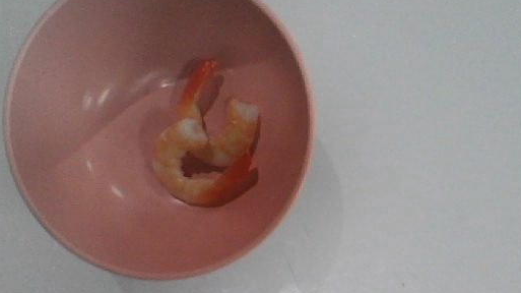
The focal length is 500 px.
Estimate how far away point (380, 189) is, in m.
0.27
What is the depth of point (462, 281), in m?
0.27
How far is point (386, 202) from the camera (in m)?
0.27
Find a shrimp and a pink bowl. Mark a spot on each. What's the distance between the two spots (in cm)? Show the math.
Shrimp: pixel (224, 150), depth ≈ 25.6 cm
Pink bowl: pixel (103, 63), depth ≈ 24.6 cm
Gap in the image plane ≈ 7.2 cm
Depth gap = 25.6 - 24.6 = 1.0 cm
Total distance = √(gap in the image plane² + depth gap²) = √(7.2² + 1.0²) = 7.3 cm
